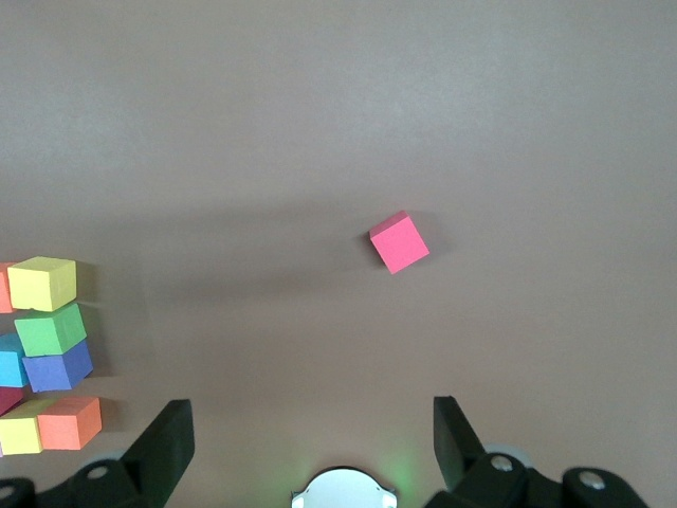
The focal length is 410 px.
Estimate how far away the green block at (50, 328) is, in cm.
61.0
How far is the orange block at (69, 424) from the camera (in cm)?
63.9
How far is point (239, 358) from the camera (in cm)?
66.9
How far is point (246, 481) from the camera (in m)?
0.733
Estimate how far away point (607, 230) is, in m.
0.596
